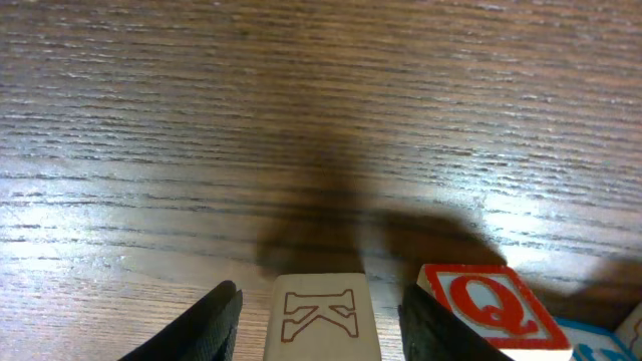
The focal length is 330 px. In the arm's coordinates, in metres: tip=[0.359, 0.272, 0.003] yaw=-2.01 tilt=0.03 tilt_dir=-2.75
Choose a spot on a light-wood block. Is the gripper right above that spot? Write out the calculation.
Light-wood block: at (598, 346)
Spot straight below the gripper: (317, 299)
Gap right in the picture ≈ 0.094 m
Gap up in the picture ≈ -0.024 m
Picture right, in the arm's axes = (cos(yaw), sin(yaw)) = (cos(-2.01), sin(-2.01)) = (-0.425, -0.905)
Picture up, in the arm's axes = (-sin(yaw), cos(yaw)) = (0.905, -0.425)
Move = gap right · picture right + gap up · picture up = 0.094 · (-0.425, -0.905) + (-0.024) · (0.905, -0.425) = (-0.062, -0.075) m
New position = tip + move = (0.359, 0.272) + (-0.062, -0.075) = (0.297, 0.197) m
Length of the move = √((-0.062)² + (-0.075)²) = 0.097 m
Lined up (within 0.02 m)? 0.097 ≥ 0.02, so no
